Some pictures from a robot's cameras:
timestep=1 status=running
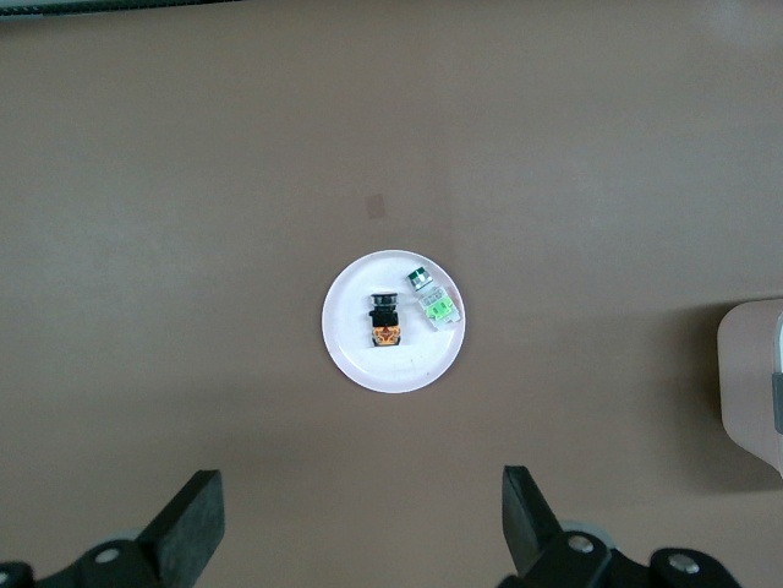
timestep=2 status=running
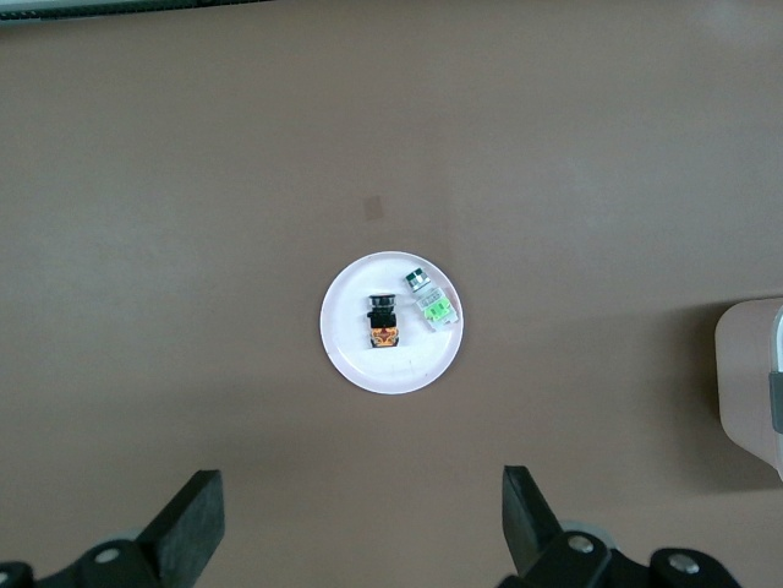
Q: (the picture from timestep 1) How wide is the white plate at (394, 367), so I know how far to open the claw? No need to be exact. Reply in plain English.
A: Just about 7 inches.
